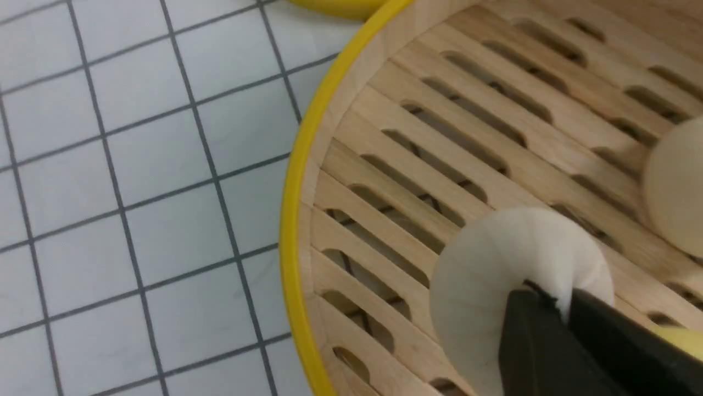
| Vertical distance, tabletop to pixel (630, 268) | 3 centimeters |
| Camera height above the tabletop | 23 centimeters |
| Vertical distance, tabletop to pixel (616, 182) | 3 centimeters |
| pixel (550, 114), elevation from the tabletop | 3 centimeters |
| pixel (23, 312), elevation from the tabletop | 0 centimeters |
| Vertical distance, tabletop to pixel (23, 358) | 0 centimeters |
